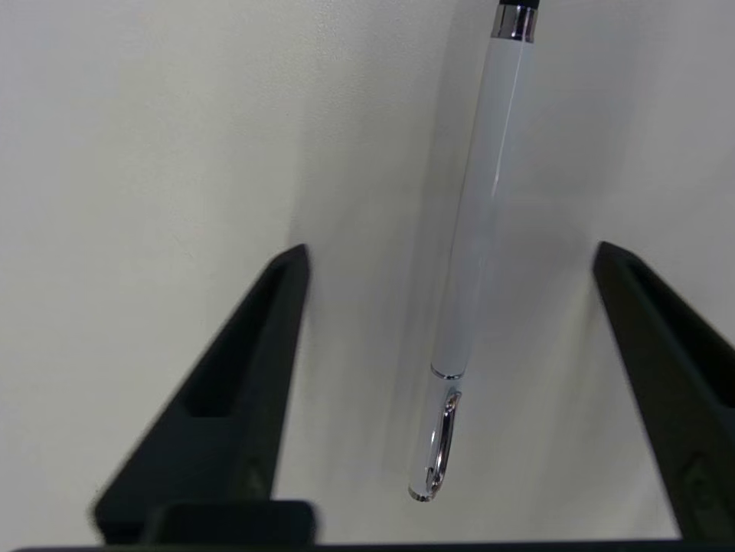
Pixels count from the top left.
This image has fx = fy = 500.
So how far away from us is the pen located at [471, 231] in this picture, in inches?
4.7 in

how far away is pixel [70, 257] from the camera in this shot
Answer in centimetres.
13.6 cm

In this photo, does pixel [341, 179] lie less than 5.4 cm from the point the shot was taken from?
No

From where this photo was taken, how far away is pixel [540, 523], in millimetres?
161 mm

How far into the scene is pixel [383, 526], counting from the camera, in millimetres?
168 mm

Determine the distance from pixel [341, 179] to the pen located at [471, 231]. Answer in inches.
1.3 in

